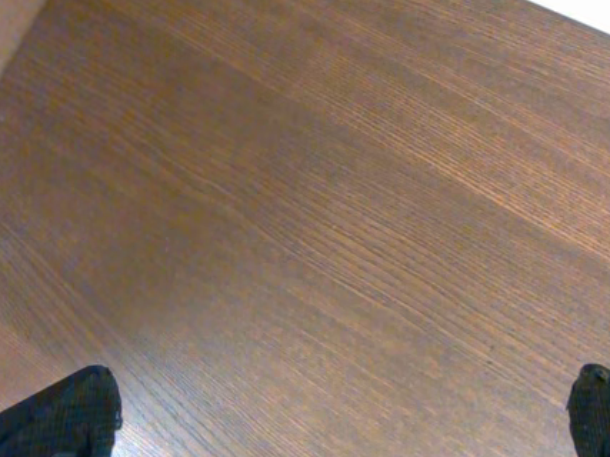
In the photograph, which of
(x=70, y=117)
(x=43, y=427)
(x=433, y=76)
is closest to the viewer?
(x=43, y=427)

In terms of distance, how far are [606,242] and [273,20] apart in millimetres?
307

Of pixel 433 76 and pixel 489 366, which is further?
pixel 433 76

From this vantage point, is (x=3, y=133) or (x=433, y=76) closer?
(x=433, y=76)

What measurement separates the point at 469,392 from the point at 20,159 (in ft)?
1.372

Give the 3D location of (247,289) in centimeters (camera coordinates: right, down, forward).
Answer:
(-4.3, 4.6, 36.1)

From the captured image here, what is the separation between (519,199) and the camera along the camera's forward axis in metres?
0.317

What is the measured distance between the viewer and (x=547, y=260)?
30.7cm

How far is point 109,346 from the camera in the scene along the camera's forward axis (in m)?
0.385

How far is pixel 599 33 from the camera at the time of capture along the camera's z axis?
315 millimetres

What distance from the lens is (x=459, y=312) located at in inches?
12.55

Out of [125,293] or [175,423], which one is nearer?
[175,423]

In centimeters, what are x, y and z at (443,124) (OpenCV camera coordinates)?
(10.4, -7.7, 33.7)

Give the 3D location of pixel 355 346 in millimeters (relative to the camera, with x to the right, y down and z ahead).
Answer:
(37, 85, 335)

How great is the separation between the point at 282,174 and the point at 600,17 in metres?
0.261

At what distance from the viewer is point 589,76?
0.314 metres

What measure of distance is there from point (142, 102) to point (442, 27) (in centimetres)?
25.4

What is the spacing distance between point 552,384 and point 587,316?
0.052 metres

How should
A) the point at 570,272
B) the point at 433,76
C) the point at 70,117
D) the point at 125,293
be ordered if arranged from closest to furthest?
the point at 570,272
the point at 433,76
the point at 125,293
the point at 70,117

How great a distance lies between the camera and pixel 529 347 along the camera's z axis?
30.4 cm

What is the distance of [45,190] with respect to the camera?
0.419 meters

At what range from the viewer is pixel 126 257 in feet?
1.282

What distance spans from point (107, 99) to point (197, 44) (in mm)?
92
